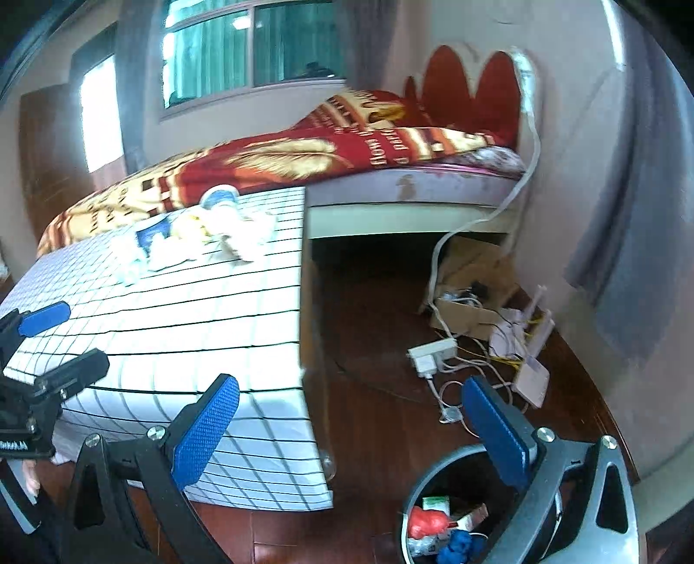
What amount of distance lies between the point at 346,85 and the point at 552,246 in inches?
72.00

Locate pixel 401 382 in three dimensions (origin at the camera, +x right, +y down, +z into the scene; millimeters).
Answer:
(135, 218, 670)

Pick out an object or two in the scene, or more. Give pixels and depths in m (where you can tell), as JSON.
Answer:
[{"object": "grey curtain", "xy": [629, 217]}, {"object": "cardboard box", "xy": [473, 278], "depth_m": 0.909}, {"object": "black bin", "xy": [438, 521], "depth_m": 0.311}]

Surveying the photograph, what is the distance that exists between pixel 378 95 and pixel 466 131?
0.889 m

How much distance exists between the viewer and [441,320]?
0.734 meters

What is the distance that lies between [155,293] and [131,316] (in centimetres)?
4.6

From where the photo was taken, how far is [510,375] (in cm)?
64.1

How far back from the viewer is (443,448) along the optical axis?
51.4 centimetres

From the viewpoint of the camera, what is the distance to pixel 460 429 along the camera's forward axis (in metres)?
0.548

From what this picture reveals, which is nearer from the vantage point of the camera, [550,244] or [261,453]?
[261,453]

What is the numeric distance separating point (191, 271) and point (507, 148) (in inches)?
35.75

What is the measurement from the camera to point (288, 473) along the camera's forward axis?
255 millimetres

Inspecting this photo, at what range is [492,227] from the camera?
80.1 cm

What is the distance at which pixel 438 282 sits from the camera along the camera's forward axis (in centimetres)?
85.6

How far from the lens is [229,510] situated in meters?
0.394

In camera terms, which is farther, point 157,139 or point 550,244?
point 157,139

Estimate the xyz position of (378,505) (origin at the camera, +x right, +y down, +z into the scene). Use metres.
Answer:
(0.058, 0.421, 0.423)

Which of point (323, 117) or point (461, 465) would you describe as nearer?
point (461, 465)
